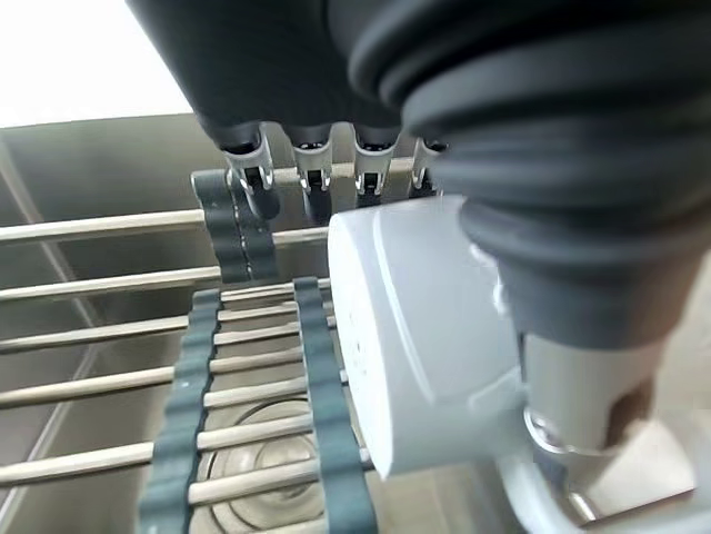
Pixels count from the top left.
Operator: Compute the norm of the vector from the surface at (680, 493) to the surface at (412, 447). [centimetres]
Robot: Roughly 7.4 cm
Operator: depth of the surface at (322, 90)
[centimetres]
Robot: Roughly 7.5 cm
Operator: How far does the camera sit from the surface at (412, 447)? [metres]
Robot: Roughly 0.079 m
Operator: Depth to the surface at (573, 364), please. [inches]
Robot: Roughly 2.4 in
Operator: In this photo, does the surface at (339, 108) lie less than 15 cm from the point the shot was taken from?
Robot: Yes
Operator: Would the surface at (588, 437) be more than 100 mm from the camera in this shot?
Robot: No
